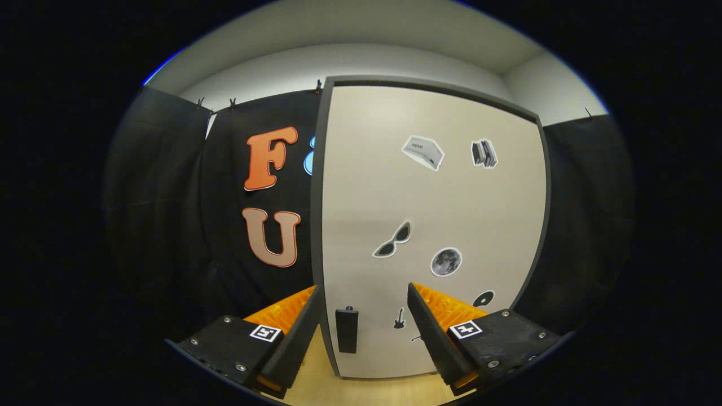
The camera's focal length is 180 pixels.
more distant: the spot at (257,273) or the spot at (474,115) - the spot at (257,273)
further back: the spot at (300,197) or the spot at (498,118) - the spot at (300,197)
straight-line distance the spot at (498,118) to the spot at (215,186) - 40.4 inches
